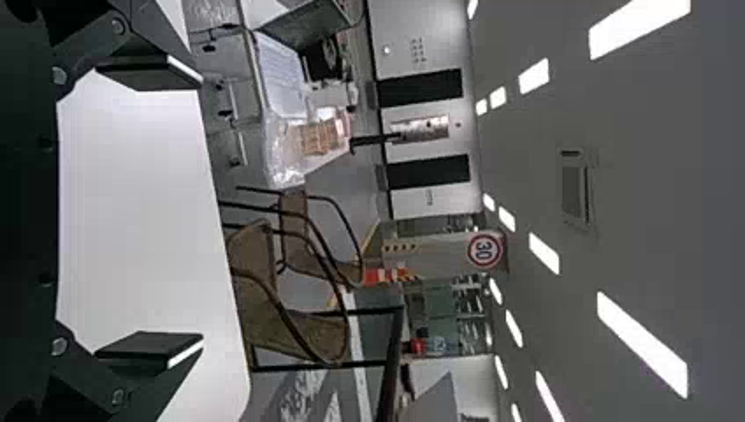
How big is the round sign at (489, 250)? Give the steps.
Real size ≈ 44.4 cm
Edges: (468, 250), (503, 250)
Size in the image = 503 - 468 = 35 px
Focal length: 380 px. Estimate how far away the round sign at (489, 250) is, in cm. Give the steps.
Distance = focal length × real size / size in the image = 380 × 44.4 / 35 = 482.1 cm
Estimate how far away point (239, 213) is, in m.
2.386
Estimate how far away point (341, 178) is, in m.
6.133
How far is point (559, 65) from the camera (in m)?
4.179
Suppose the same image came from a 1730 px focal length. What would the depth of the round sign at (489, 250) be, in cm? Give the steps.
Distance = focal length × real size / size in the image = 1730 × 44.4 / 35 = 2194.6 cm
